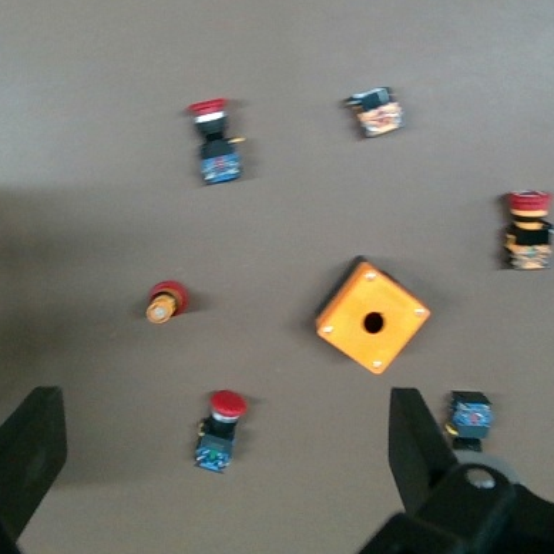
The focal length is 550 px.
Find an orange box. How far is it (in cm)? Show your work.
Pixel: (369, 318)
Edges: (345, 352), (396, 282)
Apparent size = sqrt((396 - 345)^2 + (352 - 282)^2) = 87 px
Physical size: about 8.1 cm
Depth = focal length * physical size / apparent size = 550 * 8.1 / 87 = 51.2 cm
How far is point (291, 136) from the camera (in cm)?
54.3
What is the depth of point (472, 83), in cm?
53.2
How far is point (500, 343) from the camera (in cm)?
57.5
